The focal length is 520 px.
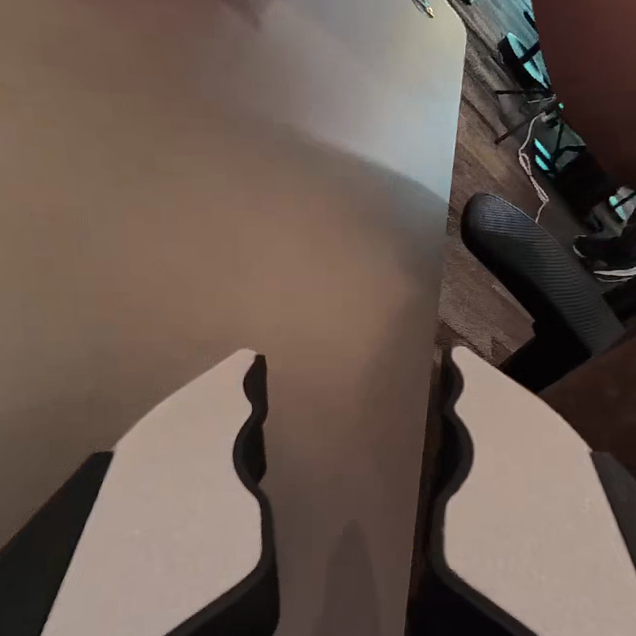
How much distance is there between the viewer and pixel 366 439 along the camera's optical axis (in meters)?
0.210

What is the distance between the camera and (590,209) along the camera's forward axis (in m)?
2.915

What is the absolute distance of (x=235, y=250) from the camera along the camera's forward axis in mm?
222

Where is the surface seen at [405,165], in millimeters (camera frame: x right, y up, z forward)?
(60, 92, 353)

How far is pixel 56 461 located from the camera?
0.461 feet

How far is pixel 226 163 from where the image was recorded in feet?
0.806

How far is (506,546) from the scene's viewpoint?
0.068m

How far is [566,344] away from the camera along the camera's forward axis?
398 millimetres

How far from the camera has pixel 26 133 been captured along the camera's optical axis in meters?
0.192

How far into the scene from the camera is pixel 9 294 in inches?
6.22
